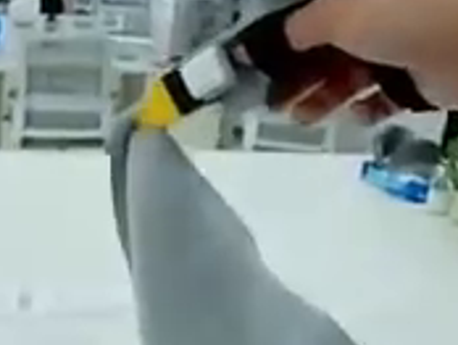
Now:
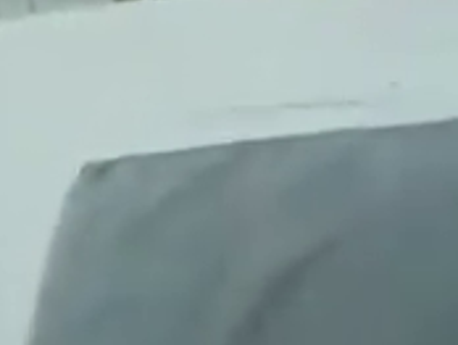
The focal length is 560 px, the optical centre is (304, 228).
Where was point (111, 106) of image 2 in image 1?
out of view
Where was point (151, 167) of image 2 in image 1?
out of view
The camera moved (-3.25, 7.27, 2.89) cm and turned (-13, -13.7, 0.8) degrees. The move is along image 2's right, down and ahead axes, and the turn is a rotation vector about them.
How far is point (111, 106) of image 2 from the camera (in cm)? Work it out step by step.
Same point in image 1: out of view, so can't triangulate
Depth ≈ 50.9 cm
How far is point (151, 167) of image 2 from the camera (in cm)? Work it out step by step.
Same point in image 1: out of view, so can't triangulate
Depth ≈ 40.5 cm
